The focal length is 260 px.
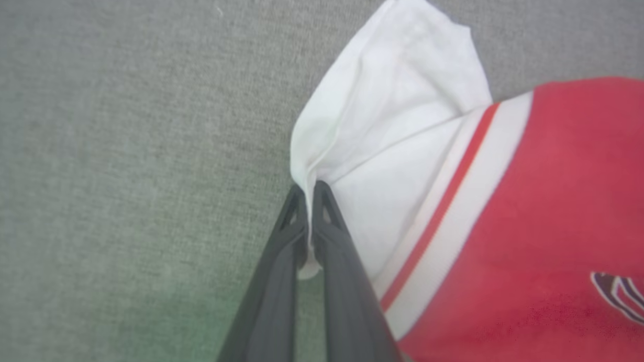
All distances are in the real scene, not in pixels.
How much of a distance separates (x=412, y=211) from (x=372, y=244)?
0.074 ft

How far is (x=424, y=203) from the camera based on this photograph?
0.11 meters

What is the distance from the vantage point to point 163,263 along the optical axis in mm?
101

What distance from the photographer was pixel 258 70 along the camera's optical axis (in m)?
0.11

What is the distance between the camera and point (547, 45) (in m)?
0.12

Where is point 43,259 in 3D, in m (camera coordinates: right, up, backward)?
(-0.112, -0.032, -0.099)

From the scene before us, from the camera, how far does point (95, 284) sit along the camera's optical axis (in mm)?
99

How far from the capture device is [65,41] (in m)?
0.11

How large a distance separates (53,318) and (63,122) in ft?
0.26

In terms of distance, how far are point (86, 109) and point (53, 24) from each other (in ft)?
0.16

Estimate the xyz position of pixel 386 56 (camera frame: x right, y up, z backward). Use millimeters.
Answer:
(28, 56, -112)

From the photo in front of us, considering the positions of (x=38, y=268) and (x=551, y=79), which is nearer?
(x=38, y=268)

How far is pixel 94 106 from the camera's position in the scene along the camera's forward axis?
0.347 feet

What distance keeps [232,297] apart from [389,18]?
13.8 cm

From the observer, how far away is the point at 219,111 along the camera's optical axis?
0.353 ft

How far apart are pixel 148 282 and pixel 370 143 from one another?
10.6cm

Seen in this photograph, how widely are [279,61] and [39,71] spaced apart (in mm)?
108

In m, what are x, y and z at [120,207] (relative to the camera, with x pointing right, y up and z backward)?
(-0.081, -0.011, -0.102)

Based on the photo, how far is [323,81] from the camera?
0.356 ft
